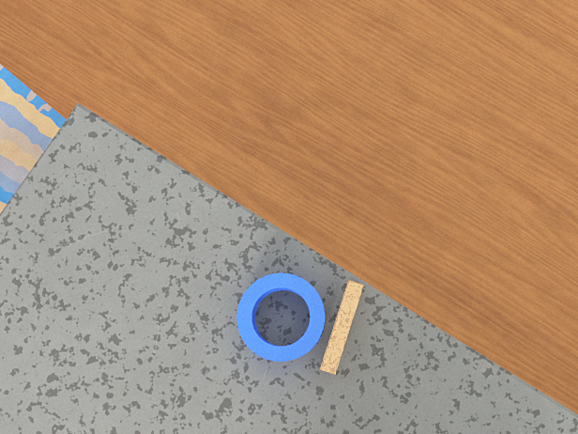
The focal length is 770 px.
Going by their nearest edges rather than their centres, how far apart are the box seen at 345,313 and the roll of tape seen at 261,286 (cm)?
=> 0.5
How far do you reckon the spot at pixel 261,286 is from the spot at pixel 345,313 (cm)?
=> 4.9
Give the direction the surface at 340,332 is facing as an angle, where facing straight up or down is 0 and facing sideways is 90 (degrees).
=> 0
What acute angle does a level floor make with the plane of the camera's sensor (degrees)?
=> 10
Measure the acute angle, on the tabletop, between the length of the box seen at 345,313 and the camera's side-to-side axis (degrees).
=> 71
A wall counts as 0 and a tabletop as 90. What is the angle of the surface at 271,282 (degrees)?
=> 90
